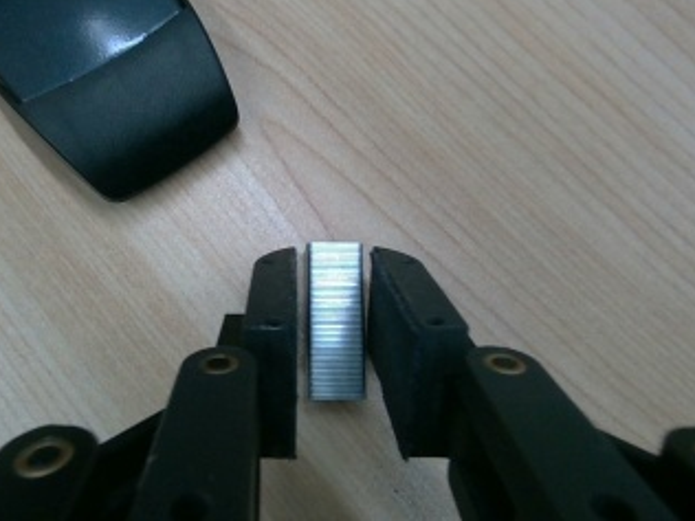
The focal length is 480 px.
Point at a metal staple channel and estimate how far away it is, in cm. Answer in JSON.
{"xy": [335, 258], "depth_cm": 9.5}
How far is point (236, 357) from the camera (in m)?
0.070
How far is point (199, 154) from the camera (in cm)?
11.8
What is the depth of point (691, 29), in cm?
13.8
